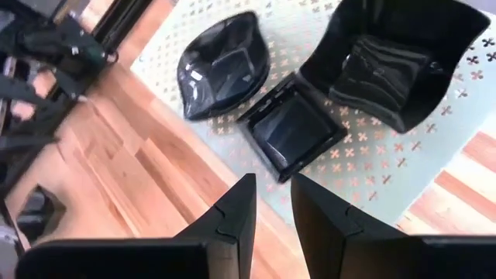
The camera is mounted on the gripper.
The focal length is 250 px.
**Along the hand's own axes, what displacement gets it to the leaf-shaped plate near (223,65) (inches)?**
left by 1.4 in, up by 1.5 in, forward by 5.4 in

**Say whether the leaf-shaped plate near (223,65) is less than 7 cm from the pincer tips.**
no

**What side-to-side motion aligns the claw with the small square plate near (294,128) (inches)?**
right by 0.9 in

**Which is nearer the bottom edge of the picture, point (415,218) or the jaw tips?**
point (415,218)

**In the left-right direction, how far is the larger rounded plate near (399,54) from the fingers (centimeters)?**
right by 10.1 cm

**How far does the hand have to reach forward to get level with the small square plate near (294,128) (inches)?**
around 3.8 in

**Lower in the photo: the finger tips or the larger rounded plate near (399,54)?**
the finger tips

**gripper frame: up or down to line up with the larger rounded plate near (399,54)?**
up

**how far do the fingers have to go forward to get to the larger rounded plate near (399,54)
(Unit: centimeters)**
around 10.3 cm

